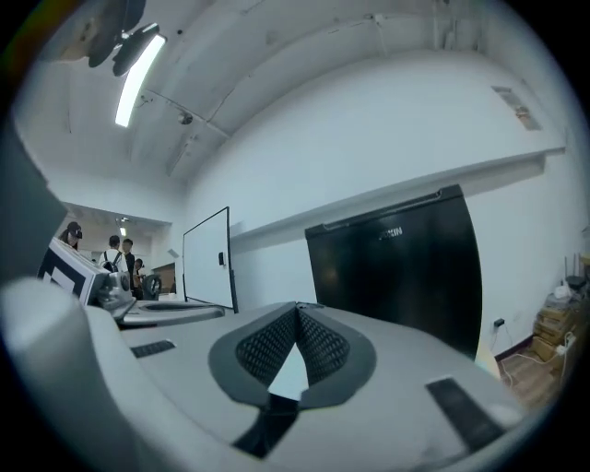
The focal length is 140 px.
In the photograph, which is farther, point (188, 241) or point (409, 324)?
point (188, 241)

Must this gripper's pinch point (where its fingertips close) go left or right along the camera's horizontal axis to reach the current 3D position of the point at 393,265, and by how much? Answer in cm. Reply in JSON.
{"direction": "right", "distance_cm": 20.6}

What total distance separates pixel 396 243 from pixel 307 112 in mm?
1361

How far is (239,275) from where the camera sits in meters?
1.433

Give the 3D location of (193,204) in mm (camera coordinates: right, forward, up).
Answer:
(-1802, 2060, 502)

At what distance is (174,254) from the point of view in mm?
2210

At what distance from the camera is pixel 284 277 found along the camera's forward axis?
113.0 centimetres

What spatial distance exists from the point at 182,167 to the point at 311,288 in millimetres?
3006

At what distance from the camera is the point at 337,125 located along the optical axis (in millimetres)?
869

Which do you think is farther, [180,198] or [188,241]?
[180,198]

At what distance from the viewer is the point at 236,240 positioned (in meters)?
1.429

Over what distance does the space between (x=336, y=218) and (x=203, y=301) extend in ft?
5.218

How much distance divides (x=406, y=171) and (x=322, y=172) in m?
0.528

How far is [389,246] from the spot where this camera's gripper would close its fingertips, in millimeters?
251

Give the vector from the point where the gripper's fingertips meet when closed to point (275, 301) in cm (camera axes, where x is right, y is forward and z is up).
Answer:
(-18.5, 104.4, -56.1)

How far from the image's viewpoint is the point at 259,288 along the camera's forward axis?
1260 millimetres

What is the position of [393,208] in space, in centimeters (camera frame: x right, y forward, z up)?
(20.7, 26.1, 5.2)

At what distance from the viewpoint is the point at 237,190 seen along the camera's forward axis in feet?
4.492

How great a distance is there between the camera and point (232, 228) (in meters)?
1.339

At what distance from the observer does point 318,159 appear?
3.035 feet

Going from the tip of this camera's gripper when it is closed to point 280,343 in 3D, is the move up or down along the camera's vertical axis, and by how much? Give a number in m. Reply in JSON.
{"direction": "down", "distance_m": 0.021}

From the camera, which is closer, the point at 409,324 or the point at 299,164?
the point at 409,324

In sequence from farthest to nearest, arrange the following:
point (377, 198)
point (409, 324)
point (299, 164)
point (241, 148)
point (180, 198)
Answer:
point (180, 198), point (241, 148), point (299, 164), point (377, 198), point (409, 324)

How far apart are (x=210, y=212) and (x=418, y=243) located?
1.994 m

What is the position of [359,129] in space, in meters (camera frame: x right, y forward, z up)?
(0.440, 0.784, 0.722)

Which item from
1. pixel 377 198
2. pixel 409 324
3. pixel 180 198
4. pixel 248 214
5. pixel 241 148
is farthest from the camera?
pixel 180 198

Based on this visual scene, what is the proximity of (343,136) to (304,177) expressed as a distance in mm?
409
